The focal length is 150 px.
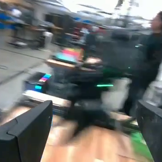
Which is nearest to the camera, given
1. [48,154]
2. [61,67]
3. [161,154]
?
[161,154]

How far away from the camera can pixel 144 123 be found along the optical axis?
0.093 meters

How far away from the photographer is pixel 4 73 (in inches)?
131.48

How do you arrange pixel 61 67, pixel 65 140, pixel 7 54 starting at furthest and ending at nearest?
pixel 7 54 > pixel 61 67 > pixel 65 140

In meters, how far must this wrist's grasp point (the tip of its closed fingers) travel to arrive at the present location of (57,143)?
0.521

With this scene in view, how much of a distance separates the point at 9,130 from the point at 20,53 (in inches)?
216.75

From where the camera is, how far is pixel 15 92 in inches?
105.55

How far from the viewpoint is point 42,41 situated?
5622mm

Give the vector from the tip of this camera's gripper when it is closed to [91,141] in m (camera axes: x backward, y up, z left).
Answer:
(-0.509, -0.238, -0.032)

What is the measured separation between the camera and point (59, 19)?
5.298 m

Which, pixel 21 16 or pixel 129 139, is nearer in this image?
pixel 129 139

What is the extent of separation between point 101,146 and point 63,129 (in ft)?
0.600

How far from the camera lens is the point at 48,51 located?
5.789 meters

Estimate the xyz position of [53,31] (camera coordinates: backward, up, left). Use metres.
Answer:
(-5.470, 1.843, 1.018)

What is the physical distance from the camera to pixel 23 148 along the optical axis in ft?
0.208

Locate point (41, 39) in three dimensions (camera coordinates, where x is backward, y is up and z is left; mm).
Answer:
(-5609, 1579, 1526)

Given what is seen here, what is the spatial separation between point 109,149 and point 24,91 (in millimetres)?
1601

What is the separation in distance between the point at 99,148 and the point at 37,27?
5.634 m

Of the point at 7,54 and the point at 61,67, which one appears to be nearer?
the point at 61,67

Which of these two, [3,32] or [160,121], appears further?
[3,32]

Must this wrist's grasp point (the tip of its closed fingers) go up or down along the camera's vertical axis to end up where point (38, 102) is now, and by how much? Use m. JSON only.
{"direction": "down", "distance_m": 0.096}

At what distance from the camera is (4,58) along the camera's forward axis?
426.2 centimetres

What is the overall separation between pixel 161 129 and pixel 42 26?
5931 millimetres

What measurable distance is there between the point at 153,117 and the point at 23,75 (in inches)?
147.27

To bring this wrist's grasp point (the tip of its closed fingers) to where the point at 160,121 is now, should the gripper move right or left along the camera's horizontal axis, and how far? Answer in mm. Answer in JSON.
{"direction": "right", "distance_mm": 31}

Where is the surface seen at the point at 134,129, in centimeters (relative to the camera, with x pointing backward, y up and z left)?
(-74.8, -24.8, -27.6)

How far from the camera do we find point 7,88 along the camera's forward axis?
278.1 cm
